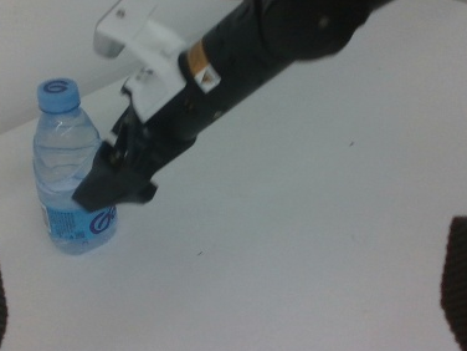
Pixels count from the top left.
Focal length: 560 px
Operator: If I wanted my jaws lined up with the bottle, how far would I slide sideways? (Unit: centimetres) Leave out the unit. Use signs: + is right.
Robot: -11.0
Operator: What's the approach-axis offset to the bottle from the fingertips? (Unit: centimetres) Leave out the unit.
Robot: 31.9
